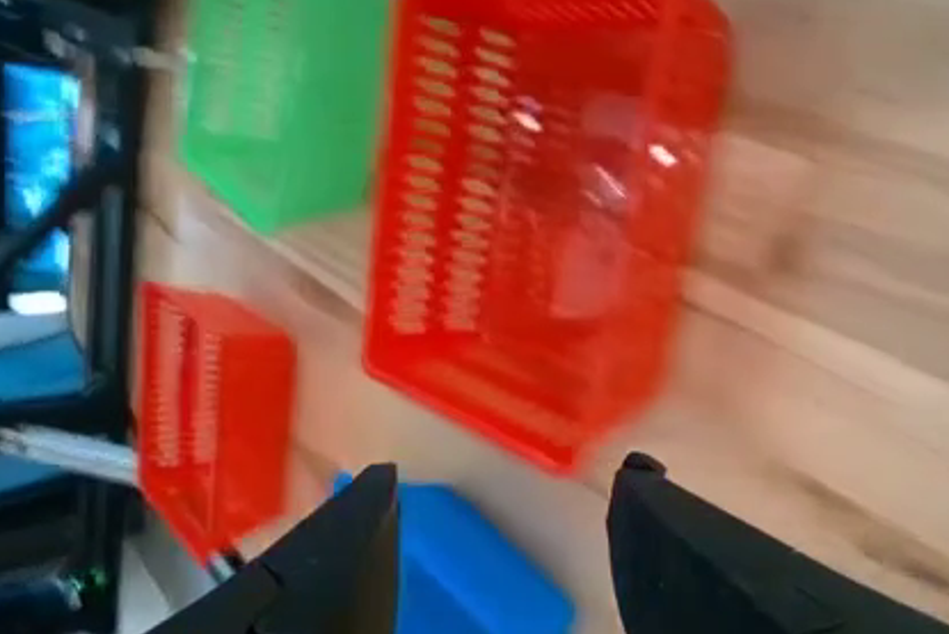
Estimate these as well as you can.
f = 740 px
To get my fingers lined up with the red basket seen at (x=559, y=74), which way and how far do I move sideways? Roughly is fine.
34 mm to the right.
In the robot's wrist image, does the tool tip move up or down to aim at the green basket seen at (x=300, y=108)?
Up.
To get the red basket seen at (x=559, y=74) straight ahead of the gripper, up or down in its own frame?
Up.
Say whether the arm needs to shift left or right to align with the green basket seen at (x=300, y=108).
Left.
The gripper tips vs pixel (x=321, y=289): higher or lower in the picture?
Lower.
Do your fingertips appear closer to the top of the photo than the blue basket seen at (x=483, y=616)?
Yes.
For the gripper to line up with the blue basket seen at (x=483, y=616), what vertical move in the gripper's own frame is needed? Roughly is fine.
130 mm down.
